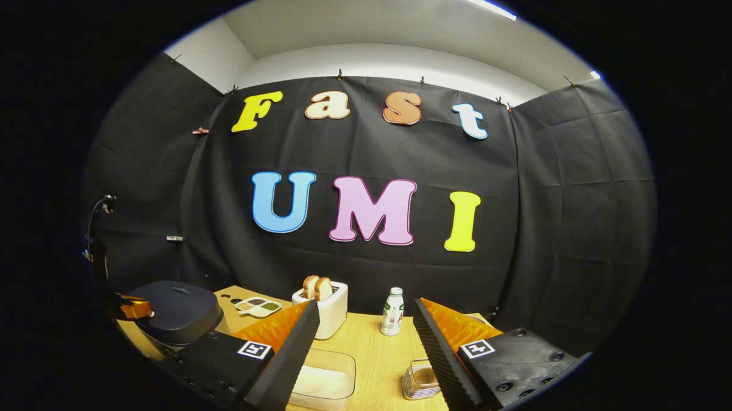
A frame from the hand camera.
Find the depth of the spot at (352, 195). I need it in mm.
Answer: 843
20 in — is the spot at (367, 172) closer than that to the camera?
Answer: no
